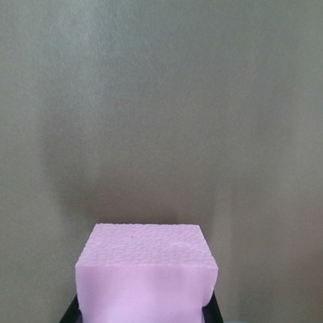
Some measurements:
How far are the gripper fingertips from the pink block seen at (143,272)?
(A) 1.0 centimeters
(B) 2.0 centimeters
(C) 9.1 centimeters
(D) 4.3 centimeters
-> (D)
